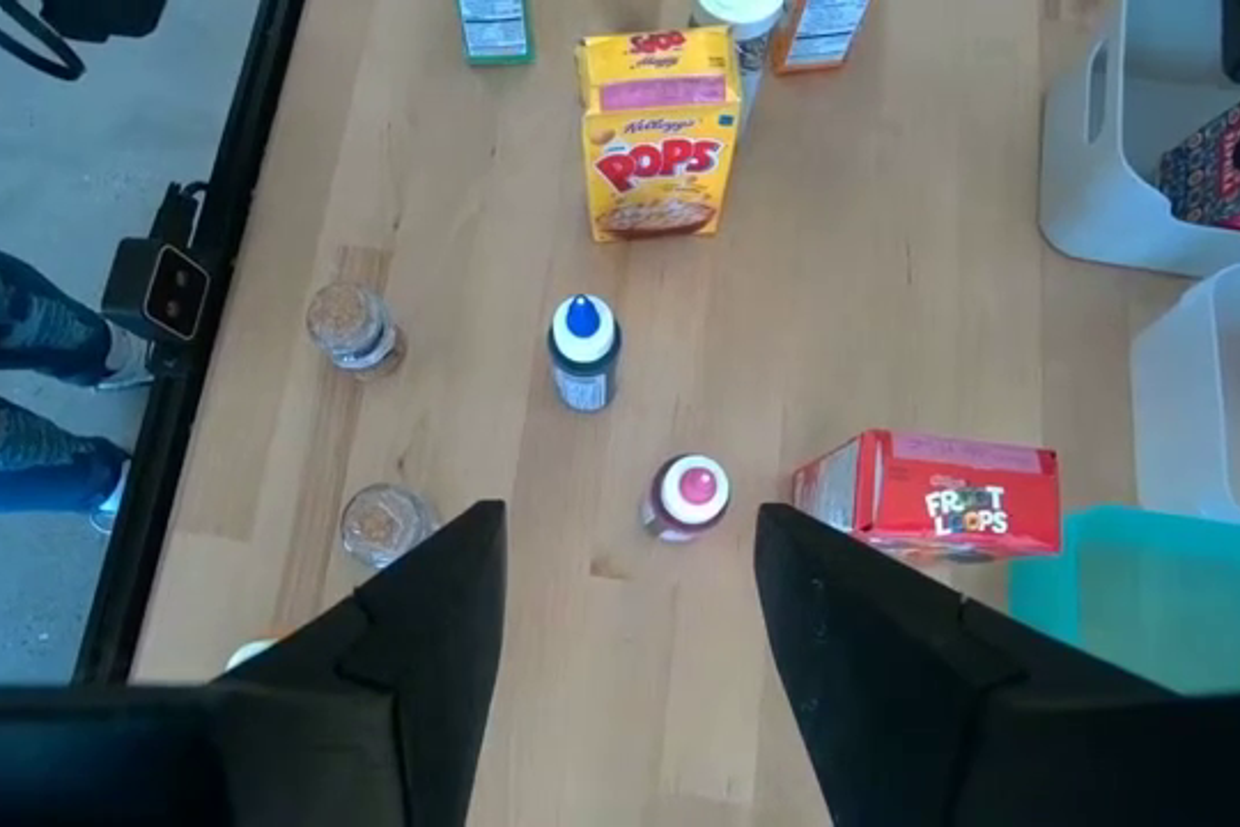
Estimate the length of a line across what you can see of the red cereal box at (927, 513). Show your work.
Actual span ~ 4.5 cm
Edge pixels: (923, 554), (935, 438)
Span in pixels = sqrt((935 - 923)**2 + (554 - 438)**2) = 117 px
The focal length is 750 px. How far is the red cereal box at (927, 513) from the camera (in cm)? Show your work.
Distance from the camera = focal length * actual span / span in pixels = 750 * 4.5 / 117 = 28.8 cm
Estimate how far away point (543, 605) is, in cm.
39.3
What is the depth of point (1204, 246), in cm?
38.0
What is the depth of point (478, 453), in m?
0.414
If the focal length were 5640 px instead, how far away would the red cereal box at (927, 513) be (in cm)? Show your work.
Distance from the camera = focal length * actual span / span in pixels = 5640 * 4.5 / 117 = 216.9 cm
